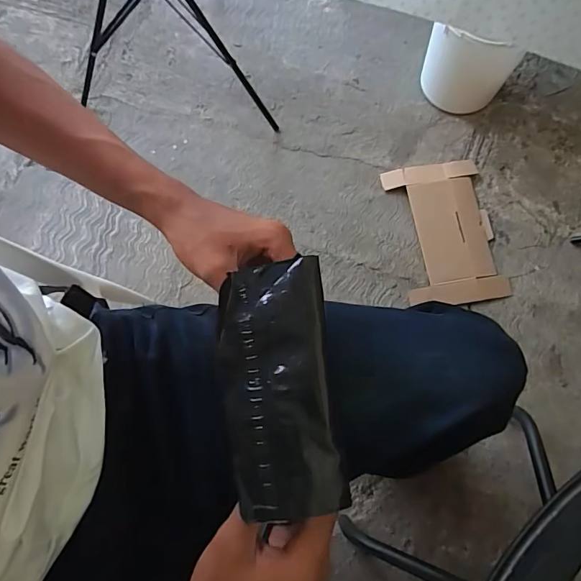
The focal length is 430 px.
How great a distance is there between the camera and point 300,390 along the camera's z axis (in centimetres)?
28.2

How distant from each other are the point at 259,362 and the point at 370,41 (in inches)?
47.03

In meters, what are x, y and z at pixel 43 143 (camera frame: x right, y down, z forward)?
(-0.202, -0.121, 0.351)

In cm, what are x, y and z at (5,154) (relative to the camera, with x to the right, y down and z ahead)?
(-75.4, -36.1, 113.4)

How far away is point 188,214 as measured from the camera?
34.1 cm

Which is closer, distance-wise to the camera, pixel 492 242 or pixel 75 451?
pixel 75 451

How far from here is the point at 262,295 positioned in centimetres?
30.4

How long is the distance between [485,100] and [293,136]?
19.87 inches

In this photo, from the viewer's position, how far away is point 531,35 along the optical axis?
0.680m

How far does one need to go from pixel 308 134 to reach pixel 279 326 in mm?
934

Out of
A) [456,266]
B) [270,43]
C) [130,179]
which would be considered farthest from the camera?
[270,43]

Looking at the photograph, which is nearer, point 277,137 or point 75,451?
point 75,451

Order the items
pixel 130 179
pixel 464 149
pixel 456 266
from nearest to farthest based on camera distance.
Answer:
pixel 130 179
pixel 456 266
pixel 464 149

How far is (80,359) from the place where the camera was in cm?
38.2

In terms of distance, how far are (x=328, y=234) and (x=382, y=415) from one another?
0.695 meters

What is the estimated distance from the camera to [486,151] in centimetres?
109.6

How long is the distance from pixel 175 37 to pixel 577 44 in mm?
1003

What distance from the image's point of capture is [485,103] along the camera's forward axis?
1.108 metres

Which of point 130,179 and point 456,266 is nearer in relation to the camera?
point 130,179

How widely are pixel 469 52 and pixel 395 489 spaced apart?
3.436 feet

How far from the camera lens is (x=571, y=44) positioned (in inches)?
26.19

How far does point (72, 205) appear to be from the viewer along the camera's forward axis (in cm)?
109.6

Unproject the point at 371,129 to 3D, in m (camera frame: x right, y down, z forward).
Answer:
(0.214, -0.425, 1.124)
